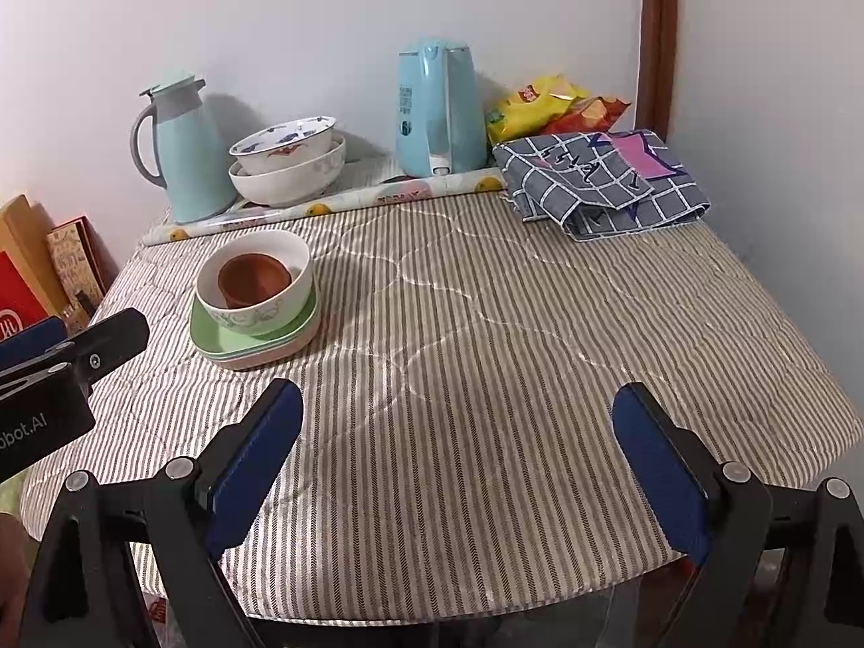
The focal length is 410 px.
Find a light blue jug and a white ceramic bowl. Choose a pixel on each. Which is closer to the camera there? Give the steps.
Light blue jug: pixel (441, 135), depth ≈ 53.0 cm
White ceramic bowl: pixel (259, 318), depth ≈ 33.2 cm
Compare the depths: 33.2 < 53.0
Closer: white ceramic bowl
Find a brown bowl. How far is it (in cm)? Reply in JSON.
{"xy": [249, 279], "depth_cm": 37.0}
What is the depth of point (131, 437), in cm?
28.4
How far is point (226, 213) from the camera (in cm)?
58.2
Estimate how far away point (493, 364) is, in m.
0.353
